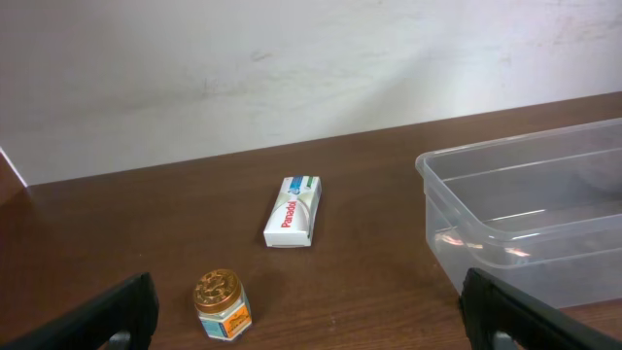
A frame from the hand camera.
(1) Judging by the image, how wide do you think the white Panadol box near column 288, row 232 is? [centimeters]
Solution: 5.0 cm
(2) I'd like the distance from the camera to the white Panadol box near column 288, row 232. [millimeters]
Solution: 350 mm
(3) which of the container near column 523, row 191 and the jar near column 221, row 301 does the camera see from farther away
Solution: The container
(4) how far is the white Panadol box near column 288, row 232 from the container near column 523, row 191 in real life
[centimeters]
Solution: 26.0 cm
